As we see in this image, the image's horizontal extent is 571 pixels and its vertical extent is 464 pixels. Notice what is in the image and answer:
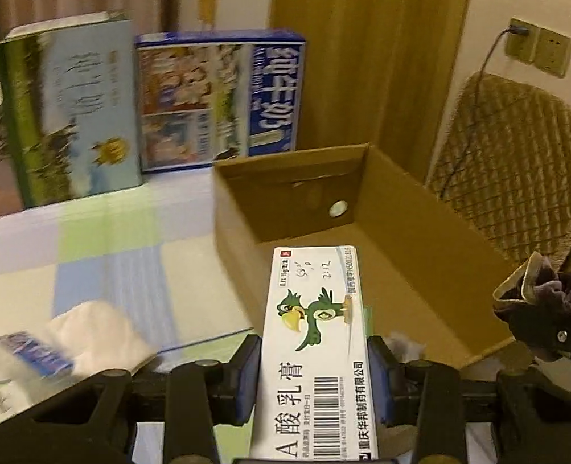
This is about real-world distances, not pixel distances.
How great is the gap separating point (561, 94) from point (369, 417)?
0.875m

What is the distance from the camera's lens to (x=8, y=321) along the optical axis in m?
0.418

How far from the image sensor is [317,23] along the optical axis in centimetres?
75.5

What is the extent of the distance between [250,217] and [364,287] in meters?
0.168

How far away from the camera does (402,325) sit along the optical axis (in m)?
0.472

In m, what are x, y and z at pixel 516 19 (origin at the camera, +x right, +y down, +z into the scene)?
(0.504, -0.480, 0.759)

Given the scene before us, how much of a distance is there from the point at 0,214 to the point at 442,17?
99.1cm

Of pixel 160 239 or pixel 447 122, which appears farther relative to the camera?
pixel 447 122

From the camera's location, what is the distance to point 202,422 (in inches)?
2.95

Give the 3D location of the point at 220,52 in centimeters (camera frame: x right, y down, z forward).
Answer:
(-10.6, -28.3, 62.6)

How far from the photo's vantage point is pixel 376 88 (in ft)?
2.968

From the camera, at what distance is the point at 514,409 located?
0.238 feet

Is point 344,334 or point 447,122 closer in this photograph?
point 344,334

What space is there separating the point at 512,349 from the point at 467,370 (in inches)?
2.25

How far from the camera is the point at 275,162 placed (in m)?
0.508

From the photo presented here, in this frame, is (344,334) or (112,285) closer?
(344,334)

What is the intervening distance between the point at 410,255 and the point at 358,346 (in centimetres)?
39.7

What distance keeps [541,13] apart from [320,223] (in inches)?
26.59

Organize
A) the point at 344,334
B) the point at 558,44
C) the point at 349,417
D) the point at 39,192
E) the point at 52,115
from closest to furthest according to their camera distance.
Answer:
the point at 349,417 < the point at 344,334 < the point at 52,115 < the point at 39,192 < the point at 558,44

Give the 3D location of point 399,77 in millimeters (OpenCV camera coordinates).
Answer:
(260, -361, 916)

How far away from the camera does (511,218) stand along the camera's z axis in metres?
0.814

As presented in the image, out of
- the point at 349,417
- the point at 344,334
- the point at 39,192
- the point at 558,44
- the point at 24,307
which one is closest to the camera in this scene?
the point at 349,417

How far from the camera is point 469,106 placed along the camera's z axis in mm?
877
